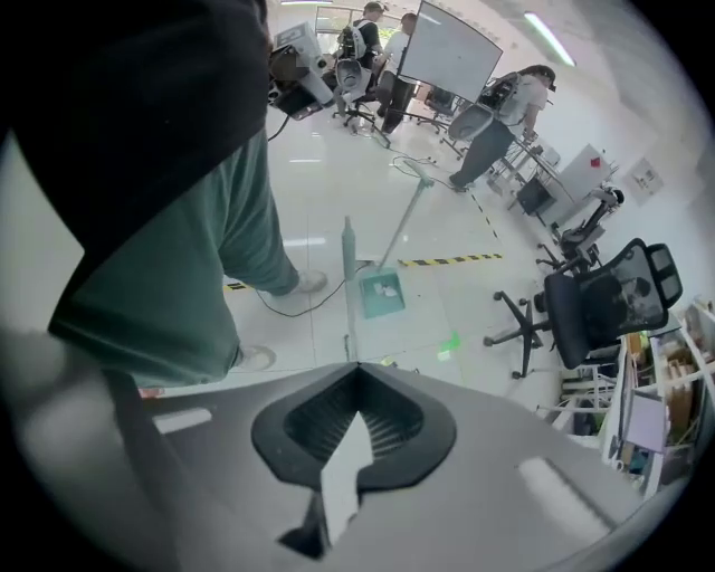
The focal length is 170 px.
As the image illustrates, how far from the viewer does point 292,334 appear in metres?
0.805

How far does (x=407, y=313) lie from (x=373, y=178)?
4.071 ft

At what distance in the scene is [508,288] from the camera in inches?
46.46

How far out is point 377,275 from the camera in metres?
0.944

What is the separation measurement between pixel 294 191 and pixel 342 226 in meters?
0.523

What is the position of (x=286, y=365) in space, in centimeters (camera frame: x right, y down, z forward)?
(-36.3, 40.6, 74.3)

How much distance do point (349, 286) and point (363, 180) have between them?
102.5 centimetres

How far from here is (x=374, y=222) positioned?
1176mm

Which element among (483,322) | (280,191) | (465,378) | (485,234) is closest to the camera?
(465,378)

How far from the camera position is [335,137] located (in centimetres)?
165.2

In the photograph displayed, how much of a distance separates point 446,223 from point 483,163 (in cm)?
80.4

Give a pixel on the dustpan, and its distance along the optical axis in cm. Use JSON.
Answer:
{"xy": [382, 294], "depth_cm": 96.5}

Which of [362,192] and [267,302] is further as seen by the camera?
[362,192]

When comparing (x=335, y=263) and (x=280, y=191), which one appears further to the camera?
(x=280, y=191)

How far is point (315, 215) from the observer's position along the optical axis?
1.117m

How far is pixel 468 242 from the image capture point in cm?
128.2

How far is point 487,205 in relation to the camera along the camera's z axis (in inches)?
64.47

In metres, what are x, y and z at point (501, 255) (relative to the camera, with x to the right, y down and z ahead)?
(1.345, -0.271, 1.322)
